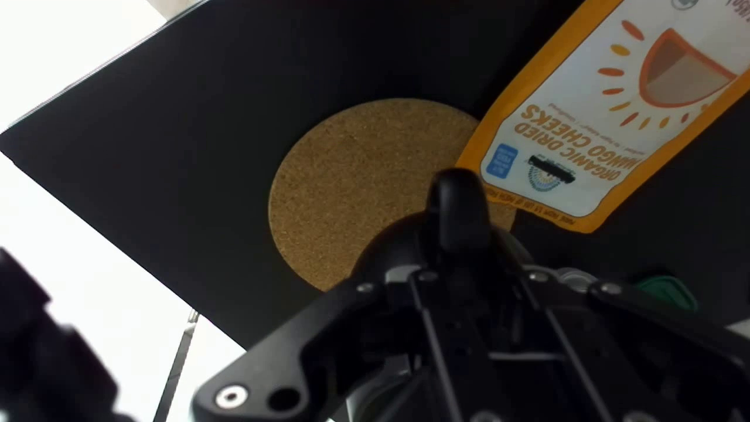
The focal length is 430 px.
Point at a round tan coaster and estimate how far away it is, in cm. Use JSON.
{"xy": [362, 175], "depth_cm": 28.2}
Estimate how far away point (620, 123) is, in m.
0.258
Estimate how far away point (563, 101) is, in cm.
25.0
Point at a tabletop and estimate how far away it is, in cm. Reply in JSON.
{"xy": [194, 146], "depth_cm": 27.0}
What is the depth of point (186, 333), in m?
0.799
